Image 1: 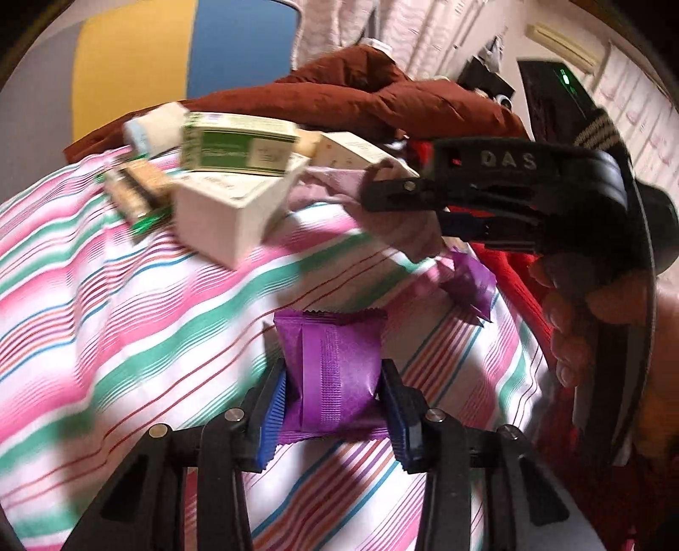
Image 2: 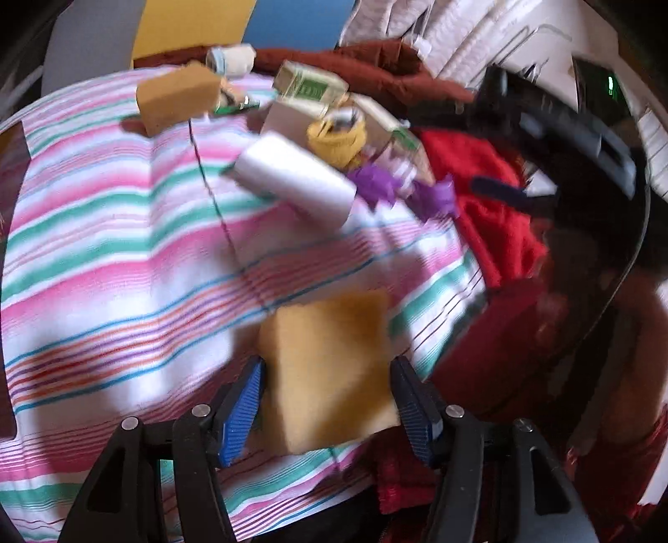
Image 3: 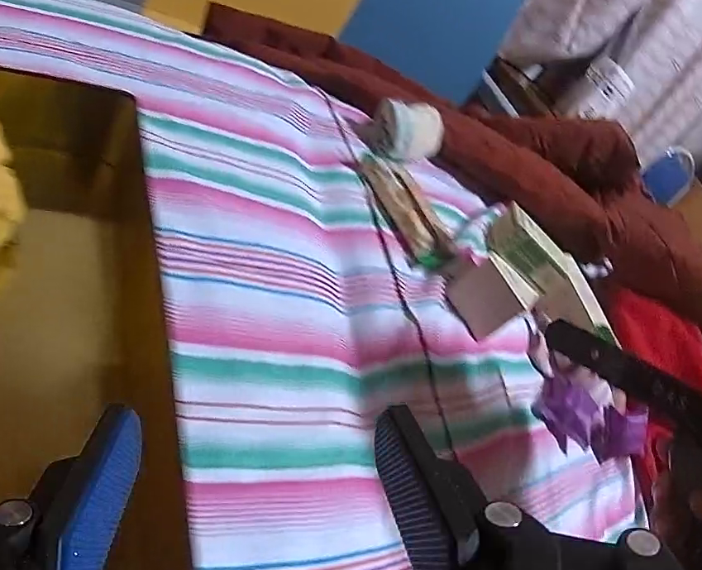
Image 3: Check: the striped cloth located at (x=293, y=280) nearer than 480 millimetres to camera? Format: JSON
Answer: {"estimate": true}
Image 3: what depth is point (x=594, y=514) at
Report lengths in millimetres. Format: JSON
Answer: {"estimate_mm": 358}
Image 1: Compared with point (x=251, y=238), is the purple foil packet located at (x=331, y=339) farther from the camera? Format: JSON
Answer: {"estimate": false}
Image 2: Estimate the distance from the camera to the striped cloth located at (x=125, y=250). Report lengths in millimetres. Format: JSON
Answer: {"estimate_mm": 125}
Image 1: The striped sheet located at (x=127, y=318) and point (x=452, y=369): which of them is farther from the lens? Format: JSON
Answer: {"estimate": "point (x=452, y=369)"}
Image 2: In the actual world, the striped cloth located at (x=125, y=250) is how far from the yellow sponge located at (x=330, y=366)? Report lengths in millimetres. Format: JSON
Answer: {"estimate_mm": 145}
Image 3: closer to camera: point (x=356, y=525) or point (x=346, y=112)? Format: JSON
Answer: {"estimate": "point (x=356, y=525)"}
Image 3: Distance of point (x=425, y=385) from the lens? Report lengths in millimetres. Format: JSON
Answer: {"estimate_mm": 314}
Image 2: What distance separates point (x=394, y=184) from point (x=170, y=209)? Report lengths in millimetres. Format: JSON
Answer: {"estimate_mm": 219}
